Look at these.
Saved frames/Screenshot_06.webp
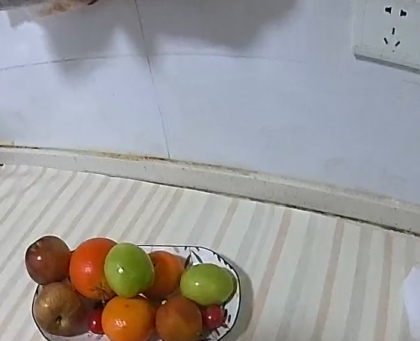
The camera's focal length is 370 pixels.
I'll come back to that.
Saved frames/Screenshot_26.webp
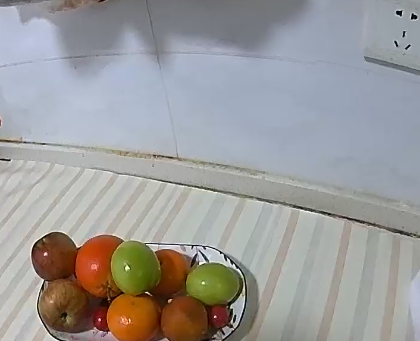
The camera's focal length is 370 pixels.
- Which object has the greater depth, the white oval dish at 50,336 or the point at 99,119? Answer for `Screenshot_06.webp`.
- the point at 99,119
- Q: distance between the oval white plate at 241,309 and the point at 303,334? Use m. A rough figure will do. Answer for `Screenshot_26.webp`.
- 0.08 m
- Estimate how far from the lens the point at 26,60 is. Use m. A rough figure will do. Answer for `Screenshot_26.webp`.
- 0.57 m
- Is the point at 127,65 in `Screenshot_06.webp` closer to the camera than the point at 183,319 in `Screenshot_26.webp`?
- no
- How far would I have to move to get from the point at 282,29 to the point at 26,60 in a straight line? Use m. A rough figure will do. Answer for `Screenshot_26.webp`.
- 0.43 m
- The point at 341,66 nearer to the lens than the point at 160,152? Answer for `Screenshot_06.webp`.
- yes
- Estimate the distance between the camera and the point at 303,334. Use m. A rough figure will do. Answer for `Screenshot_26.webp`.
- 0.39 m
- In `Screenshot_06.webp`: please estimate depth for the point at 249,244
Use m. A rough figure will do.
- 0.51 m
